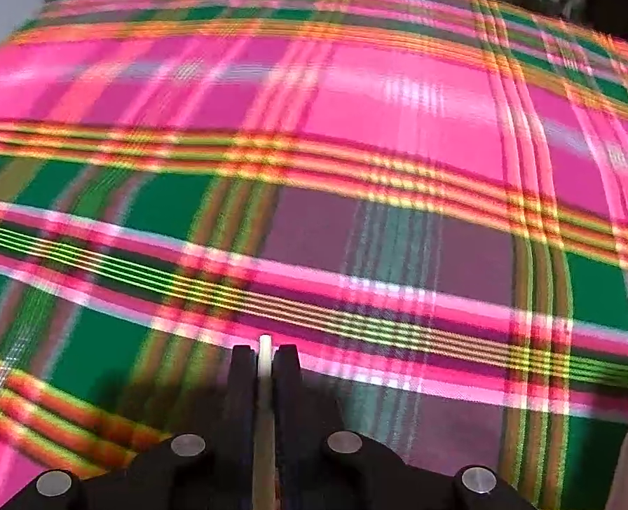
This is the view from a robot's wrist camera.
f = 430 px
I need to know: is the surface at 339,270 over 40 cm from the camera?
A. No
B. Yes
A.
